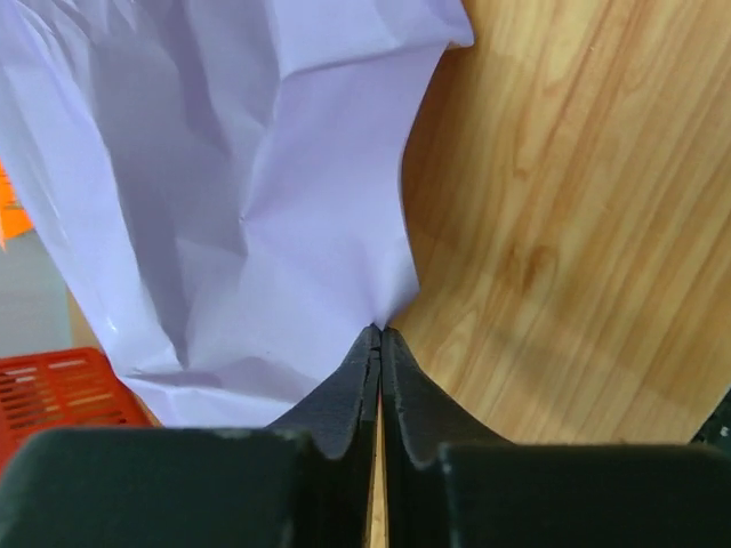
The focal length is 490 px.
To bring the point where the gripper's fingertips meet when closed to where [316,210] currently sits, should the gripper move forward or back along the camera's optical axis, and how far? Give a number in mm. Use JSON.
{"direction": "forward", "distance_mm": 21}

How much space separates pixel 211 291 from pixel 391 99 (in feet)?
0.305

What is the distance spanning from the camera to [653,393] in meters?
0.128

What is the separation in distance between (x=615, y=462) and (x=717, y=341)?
0.357 feet

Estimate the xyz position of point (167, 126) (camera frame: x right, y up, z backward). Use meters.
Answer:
(-0.068, 0.051, -0.173)

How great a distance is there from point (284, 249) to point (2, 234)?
1.944ft

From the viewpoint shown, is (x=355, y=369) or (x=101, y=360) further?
(x=101, y=360)

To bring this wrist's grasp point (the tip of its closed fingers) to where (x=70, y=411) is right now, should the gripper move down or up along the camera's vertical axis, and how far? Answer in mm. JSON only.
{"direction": "down", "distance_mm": 120}

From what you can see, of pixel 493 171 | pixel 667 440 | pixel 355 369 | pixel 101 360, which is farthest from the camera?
pixel 101 360

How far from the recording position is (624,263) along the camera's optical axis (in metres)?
0.129

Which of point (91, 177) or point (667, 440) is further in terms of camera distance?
point (91, 177)

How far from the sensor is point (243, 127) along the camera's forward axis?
7.23 inches

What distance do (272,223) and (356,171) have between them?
39mm

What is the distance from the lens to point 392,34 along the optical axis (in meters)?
0.156

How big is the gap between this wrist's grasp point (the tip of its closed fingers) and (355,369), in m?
0.043

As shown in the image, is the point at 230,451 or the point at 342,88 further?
the point at 342,88

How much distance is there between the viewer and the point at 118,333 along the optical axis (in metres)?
0.181

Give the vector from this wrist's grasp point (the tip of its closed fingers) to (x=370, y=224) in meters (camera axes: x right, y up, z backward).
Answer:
(-0.003, 0.035, -0.009)

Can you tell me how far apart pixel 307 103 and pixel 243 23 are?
3.7cm

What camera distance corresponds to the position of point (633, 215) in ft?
0.409

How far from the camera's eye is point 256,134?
0.606 ft

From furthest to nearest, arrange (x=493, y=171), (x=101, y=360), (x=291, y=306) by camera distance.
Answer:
(x=101, y=360), (x=291, y=306), (x=493, y=171)

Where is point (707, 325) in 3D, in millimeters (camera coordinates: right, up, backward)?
(84, -13, -116)

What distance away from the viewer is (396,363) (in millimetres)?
110

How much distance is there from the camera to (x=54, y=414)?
1.676 ft

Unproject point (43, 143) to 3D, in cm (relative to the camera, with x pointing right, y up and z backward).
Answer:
(-11.1, 4.5, -17.3)

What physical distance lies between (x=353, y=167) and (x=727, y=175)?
102 mm
